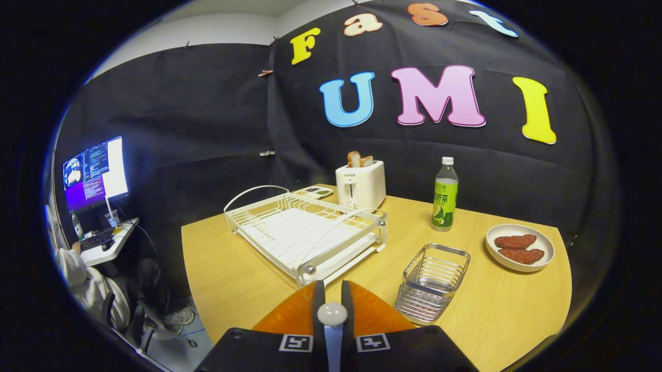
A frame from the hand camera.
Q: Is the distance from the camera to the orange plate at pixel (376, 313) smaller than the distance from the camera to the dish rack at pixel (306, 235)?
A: yes
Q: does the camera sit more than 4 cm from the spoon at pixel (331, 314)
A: yes
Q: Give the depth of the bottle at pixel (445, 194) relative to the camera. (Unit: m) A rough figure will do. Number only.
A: 0.42
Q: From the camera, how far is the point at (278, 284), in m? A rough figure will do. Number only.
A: 0.31
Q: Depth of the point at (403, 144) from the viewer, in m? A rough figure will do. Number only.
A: 0.72
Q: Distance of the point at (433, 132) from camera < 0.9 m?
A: yes
